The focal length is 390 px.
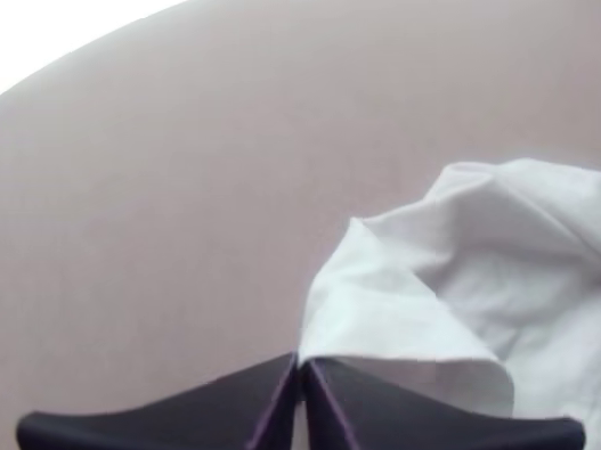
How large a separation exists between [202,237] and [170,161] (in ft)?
0.159

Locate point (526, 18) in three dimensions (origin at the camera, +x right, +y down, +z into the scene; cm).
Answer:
(21.9, -20.8, 30.2)

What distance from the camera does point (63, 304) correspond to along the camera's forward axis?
15.1cm

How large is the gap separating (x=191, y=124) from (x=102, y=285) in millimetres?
97

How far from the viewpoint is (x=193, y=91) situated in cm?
21.6

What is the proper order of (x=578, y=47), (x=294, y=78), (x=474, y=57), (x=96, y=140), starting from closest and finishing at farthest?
1. (x=96, y=140)
2. (x=294, y=78)
3. (x=474, y=57)
4. (x=578, y=47)

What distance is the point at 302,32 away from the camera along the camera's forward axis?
0.249 m

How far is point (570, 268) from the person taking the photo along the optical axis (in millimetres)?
152

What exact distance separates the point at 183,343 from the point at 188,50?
7.39 inches

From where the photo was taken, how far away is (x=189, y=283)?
16.0 centimetres

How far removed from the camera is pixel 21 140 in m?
0.197

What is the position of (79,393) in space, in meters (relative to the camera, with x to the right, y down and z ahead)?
(-0.092, 0.068, 0.133)

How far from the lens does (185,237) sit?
0.558 feet

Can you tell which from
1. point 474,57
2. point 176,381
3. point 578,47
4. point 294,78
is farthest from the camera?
point 578,47

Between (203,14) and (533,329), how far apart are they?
11.44 inches

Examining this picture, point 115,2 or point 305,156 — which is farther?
point 115,2

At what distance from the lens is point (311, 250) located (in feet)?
0.558

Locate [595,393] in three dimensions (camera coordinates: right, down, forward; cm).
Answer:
(12.9, 7.0, 12.4)

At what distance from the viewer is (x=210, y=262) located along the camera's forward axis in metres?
0.165

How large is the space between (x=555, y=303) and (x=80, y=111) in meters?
0.278

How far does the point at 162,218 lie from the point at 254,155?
55 mm

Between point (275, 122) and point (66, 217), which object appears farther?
point (275, 122)
